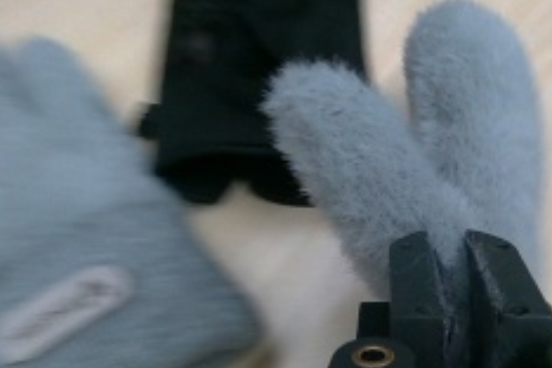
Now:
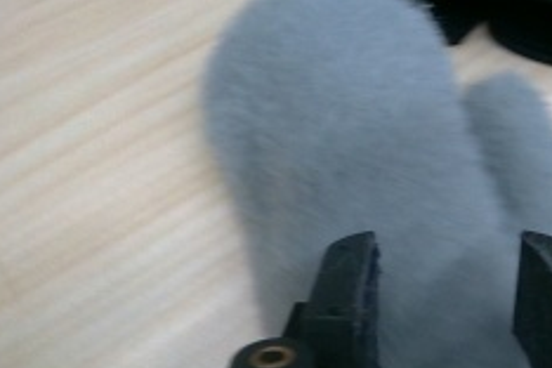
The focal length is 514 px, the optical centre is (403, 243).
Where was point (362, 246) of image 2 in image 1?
on the gripper
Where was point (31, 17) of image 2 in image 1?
out of view
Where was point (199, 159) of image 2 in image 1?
out of view
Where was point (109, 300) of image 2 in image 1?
out of view
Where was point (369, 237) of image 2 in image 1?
on the gripper
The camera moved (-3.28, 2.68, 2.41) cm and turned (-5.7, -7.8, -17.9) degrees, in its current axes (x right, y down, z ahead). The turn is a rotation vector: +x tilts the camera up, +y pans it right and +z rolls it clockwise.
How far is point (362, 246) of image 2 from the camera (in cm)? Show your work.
Match in image 1: it moves with the camera, so can't triangulate
Estimated depth ≈ 9.8 cm
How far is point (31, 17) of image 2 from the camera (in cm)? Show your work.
Match in image 1: out of view, so can't triangulate
Estimated depth ≈ 18.8 cm
